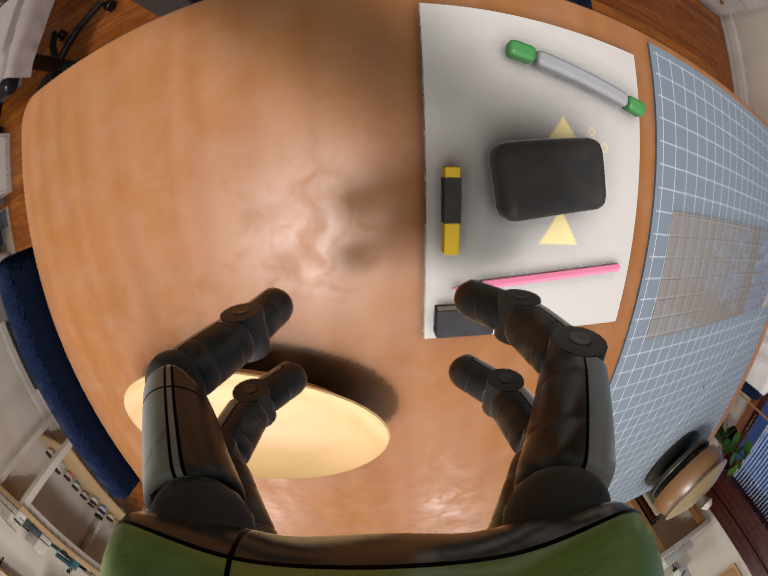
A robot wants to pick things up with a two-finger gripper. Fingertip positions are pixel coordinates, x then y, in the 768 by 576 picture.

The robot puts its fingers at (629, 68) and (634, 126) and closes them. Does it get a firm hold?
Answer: No

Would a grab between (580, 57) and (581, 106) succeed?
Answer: Yes

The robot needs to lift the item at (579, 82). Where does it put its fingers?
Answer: [[578, 99], [580, 63]]

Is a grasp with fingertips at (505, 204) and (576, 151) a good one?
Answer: No

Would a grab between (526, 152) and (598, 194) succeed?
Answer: No

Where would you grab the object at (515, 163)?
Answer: [[536, 125], [547, 225]]

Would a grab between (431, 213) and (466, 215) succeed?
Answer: Yes

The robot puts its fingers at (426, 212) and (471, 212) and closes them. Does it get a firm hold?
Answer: Yes

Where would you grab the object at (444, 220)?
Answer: [[426, 210], [471, 211]]

